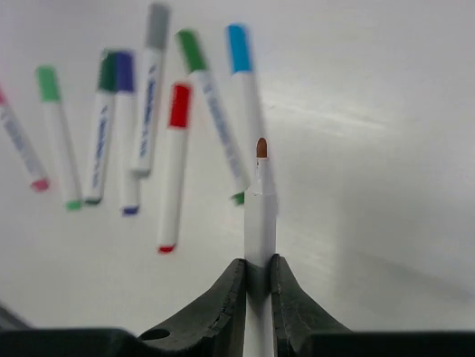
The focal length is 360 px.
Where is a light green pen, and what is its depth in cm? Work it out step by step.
Pixel: (56, 124)
Opposite edges: (44, 65), (74, 209)
Size in pixels = √((74 - 44)² + (209 - 65)²) = 147 px
Physical size ≈ 12.6 cm
Depth = focal length × physical size / size in pixels = 360 × 12.6 / 147 = 30.9 cm
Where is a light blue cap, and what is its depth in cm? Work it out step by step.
Pixel: (237, 31)
Opposite edges: (235, 23), (242, 71)
Size in pixels = √((242 - 235)² + (71 - 23)²) = 49 px
Physical size ≈ 3.0 cm
Depth = focal length × physical size / size in pixels = 360 × 3.0 / 49 = 22.0 cm
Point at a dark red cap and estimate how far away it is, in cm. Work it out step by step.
Pixel: (181, 90)
Opposite edges: (177, 127), (182, 83)
Size in pixels = √((182 - 177)² + (127 - 83)²) = 44 px
Physical size ≈ 3.0 cm
Depth = focal length × physical size / size in pixels = 360 × 3.0 / 44 = 24.5 cm
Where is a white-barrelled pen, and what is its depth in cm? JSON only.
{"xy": [261, 194], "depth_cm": 13.5}
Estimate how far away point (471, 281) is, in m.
0.188
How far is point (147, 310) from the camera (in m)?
0.288
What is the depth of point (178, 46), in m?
0.246
